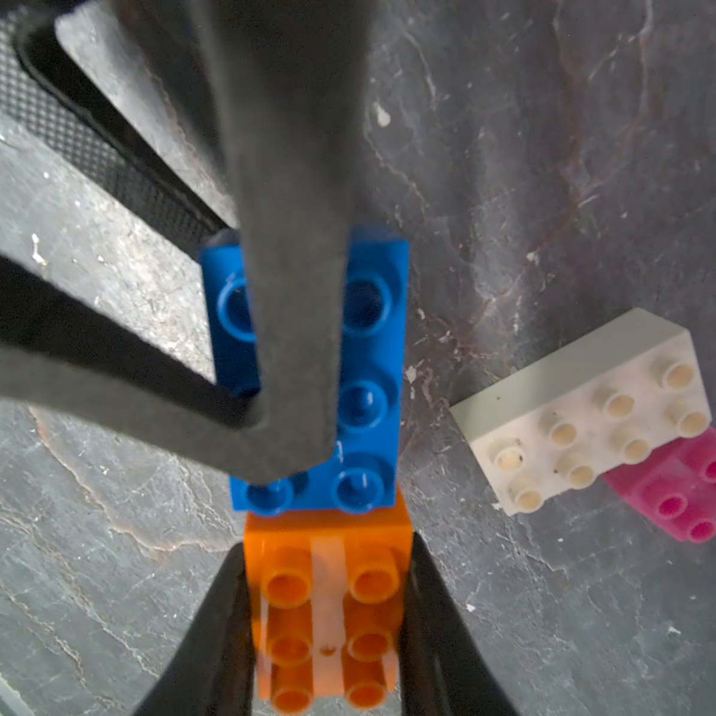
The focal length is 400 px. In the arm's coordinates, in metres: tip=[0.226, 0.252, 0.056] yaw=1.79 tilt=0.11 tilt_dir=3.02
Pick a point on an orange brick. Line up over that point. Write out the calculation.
Orange brick: pixel (327, 560)
Going straight down, the gripper lands at: (319, 574)
Offset right in the image ≈ 0.001 m
Offset up in the image ≈ 0.014 m
Image right, in the arm's axes = (cos(yaw), sin(yaw)) = (cos(1.79), sin(1.79)) = (-0.217, 0.976)
Image up, in the arm's axes = (-sin(yaw), cos(yaw)) = (-0.976, -0.217)
Move = offset right · image right + offset up · image up = 0.001 · (-0.217, 0.976) + 0.014 · (-0.976, -0.217) = (-0.014, -0.002) m
Target = tip + move = (0.226, 0.252) + (-0.014, -0.002) = (0.212, 0.250) m
Length of the move = √((-0.014)² + (-0.002)²) = 0.014 m
Lined up already (within 0.02 m)? 0.014 < 0.02, so yes
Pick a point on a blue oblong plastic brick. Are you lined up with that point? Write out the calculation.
Blue oblong plastic brick: pixel (351, 483)
Going straight down, the gripper lands at: (319, 574)
Offset right in the image ≈ 0.005 m
Offset up in the image ≈ 0.033 m
Image right, in the arm's axes = (cos(yaw), sin(yaw)) = (cos(1.79), sin(1.79)) = (-0.217, 0.976)
Image up, in the arm's axes = (-sin(yaw), cos(yaw)) = (-0.976, -0.217)
Move = offset right · image right + offset up · image up = 0.005 · (-0.217, 0.976) + 0.033 · (-0.976, -0.217) = (-0.033, -0.002) m
Target = tip + move = (0.226, 0.252) + (-0.033, -0.002) = (0.193, 0.250) m
Length of the move = √((-0.033)² + (-0.002)²) = 0.033 m
Lined up (within 0.02 m)? 0.033 ≥ 0.02, so no
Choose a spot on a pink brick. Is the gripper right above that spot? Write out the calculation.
Pink brick: pixel (697, 478)
Going straight down, the gripper lands at: (319, 574)
Offset right in the image ≈ 0.121 m
Offset up in the image ≈ 0.000 m
Image right, in the arm's axes = (cos(yaw), sin(yaw)) = (cos(1.79), sin(1.79)) = (-0.217, 0.976)
Image up, in the arm's axes = (-sin(yaw), cos(yaw)) = (-0.976, -0.217)
Move = offset right · image right + offset up · image up = 0.121 · (-0.217, 0.976) + 0.000 · (-0.976, -0.217) = (-0.026, 0.118) m
Target = tip + move = (0.226, 0.252) + (-0.026, 0.118) = (0.200, 0.370) m
Length of the move = √((-0.026)² + 0.118²) = 0.121 m
Lined up (within 0.02 m)? 0.121 ≥ 0.02, so no
